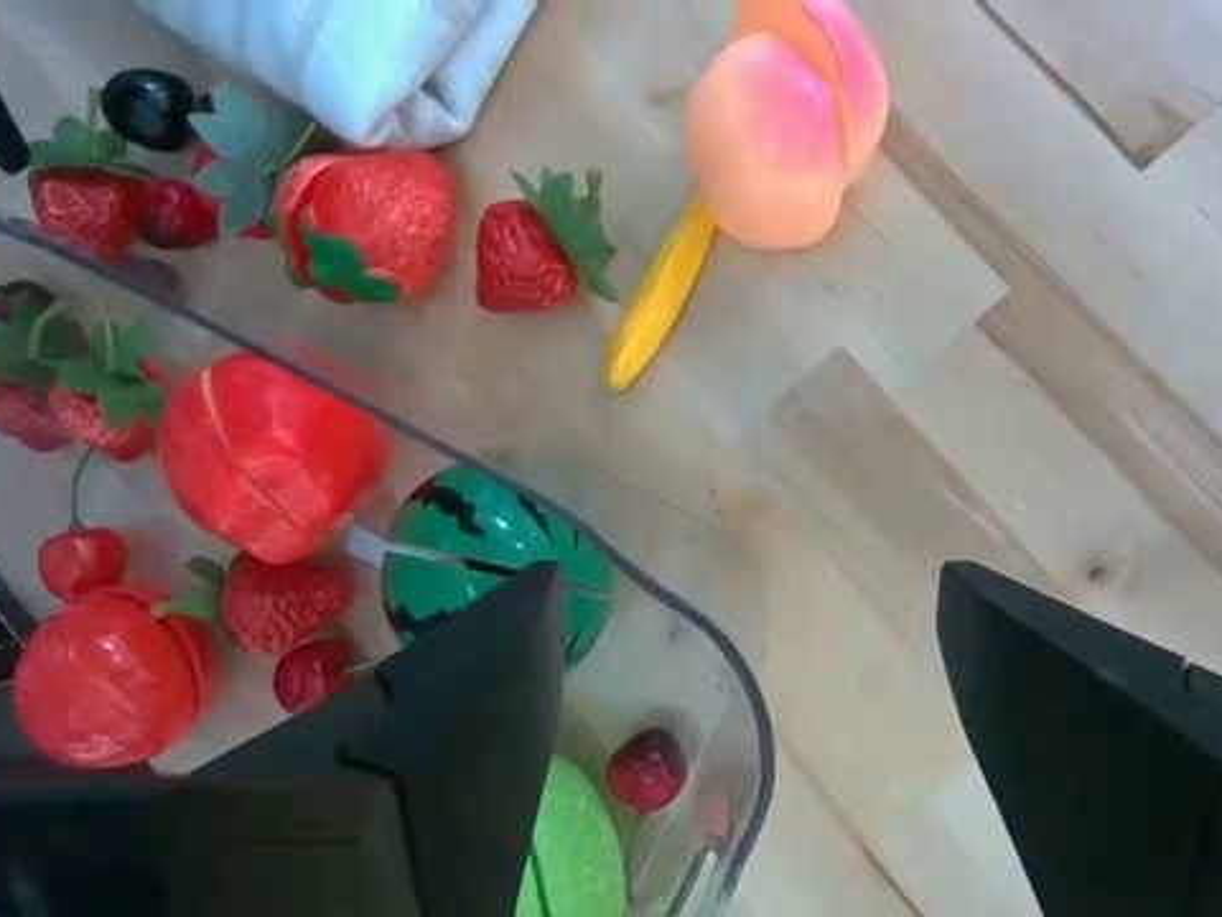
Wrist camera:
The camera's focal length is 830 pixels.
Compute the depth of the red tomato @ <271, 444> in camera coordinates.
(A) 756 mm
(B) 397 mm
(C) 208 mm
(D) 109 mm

C

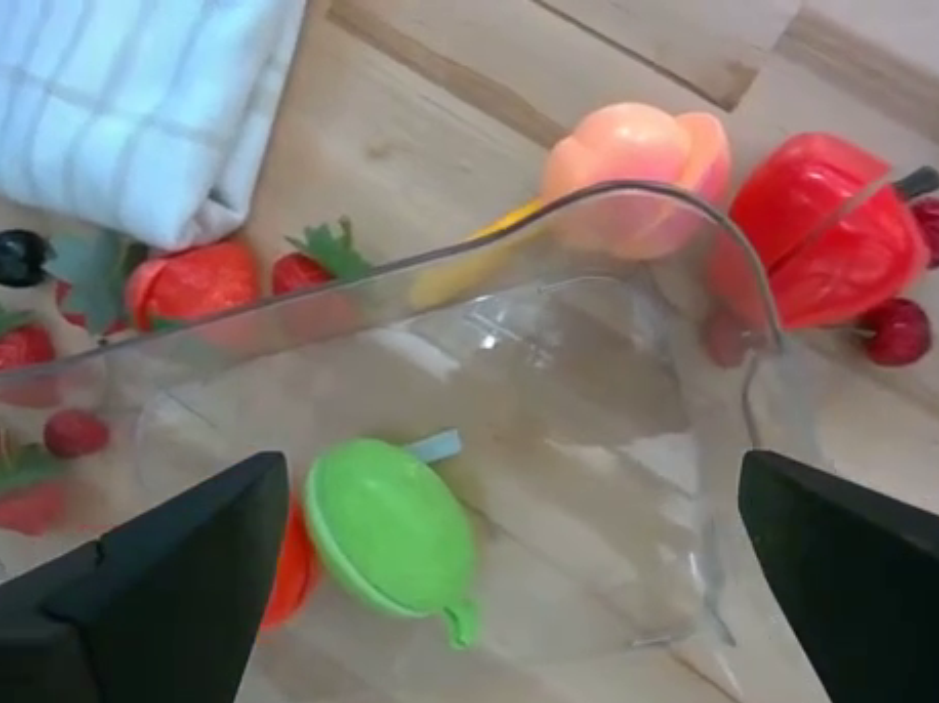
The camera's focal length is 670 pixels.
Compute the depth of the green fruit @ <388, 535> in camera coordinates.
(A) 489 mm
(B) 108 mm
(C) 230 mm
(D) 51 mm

C

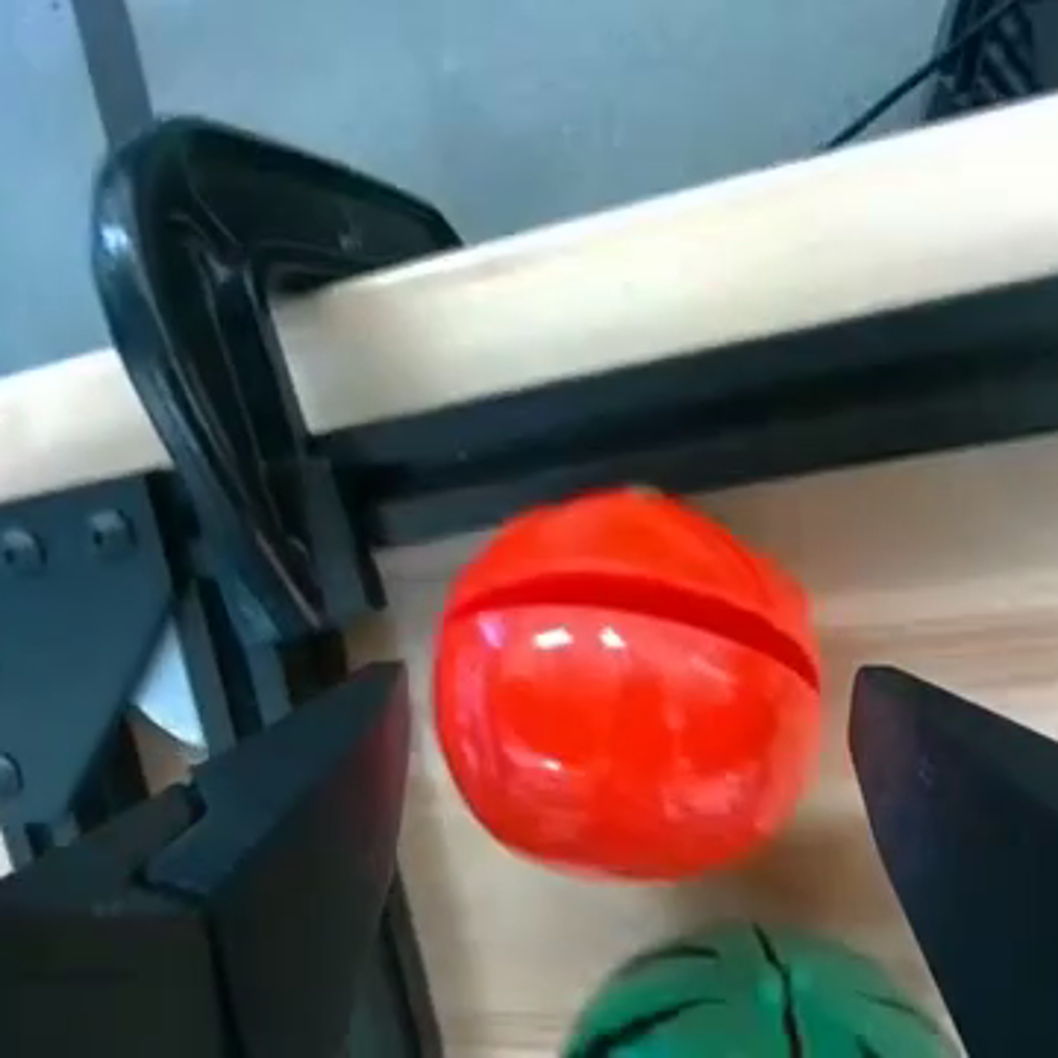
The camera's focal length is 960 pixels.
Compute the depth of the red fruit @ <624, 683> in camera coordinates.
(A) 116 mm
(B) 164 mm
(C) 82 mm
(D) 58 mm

A

